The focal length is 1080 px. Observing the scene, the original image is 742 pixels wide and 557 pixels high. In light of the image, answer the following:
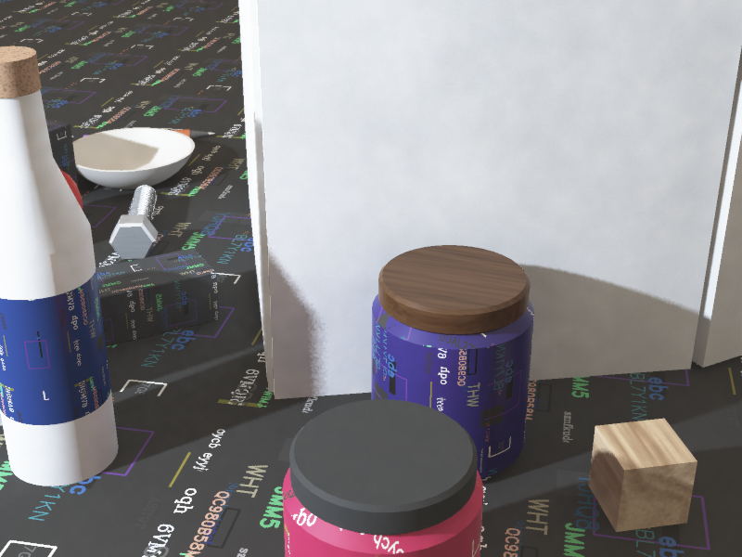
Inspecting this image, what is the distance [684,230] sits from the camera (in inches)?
25.73

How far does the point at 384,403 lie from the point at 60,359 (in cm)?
17.9

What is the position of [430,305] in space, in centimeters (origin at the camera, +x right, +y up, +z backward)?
(3.0, -1.4, -54.7)

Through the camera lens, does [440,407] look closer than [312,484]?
No

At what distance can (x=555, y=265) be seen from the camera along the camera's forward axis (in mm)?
652

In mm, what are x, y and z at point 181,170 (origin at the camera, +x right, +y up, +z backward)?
(-179, 102, -1016)

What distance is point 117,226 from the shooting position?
0.83 m

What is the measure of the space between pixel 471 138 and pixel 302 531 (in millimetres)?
259

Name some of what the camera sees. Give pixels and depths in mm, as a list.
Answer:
- bolt (136, 226): 829 mm

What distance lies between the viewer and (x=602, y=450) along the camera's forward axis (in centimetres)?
56.6

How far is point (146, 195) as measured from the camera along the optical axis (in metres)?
0.90

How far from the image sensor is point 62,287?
0.54 m

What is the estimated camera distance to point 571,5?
58.1cm

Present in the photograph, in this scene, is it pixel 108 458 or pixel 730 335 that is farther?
pixel 730 335

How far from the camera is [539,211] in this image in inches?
24.97

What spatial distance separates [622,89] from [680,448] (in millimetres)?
201

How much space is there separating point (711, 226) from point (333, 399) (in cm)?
25.4

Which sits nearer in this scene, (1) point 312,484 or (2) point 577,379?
(1) point 312,484
